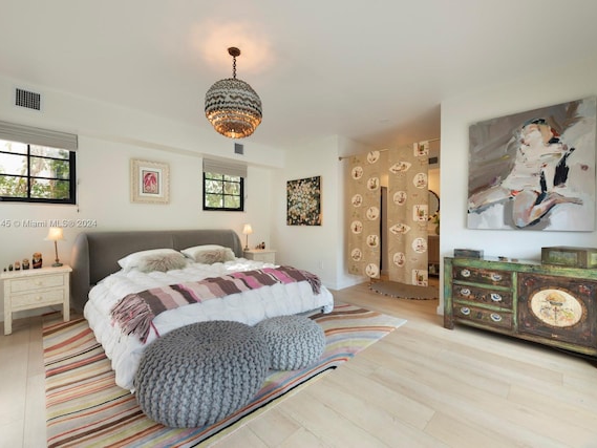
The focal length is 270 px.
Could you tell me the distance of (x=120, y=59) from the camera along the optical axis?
7.61 feet

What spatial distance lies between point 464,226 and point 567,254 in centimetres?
91

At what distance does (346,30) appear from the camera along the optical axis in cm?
198

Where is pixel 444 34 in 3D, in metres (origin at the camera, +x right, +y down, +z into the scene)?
(1.10, -1.44, 2.02)

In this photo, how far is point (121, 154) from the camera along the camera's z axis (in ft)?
12.1

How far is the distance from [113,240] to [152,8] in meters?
2.72

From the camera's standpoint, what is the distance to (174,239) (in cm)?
397

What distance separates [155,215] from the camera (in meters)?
4.01

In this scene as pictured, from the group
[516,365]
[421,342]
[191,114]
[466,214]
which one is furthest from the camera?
[191,114]

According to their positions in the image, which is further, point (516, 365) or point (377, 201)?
point (377, 201)

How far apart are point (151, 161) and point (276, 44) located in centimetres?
275

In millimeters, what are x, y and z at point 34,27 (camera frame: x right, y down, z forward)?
(-1935, -1435, 1949)

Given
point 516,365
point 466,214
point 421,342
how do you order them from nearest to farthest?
point 516,365
point 421,342
point 466,214

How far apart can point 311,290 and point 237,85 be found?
2.13m

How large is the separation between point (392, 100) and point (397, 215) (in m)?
1.53

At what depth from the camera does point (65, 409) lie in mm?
1596

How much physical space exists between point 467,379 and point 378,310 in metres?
1.46

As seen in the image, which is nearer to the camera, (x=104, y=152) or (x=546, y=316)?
(x=546, y=316)

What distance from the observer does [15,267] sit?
112 inches

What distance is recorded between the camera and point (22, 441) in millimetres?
1358

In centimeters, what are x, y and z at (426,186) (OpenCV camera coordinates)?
(166, -49, 348)

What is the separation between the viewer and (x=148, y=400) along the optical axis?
57.2 inches

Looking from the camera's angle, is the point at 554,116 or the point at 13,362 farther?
the point at 554,116
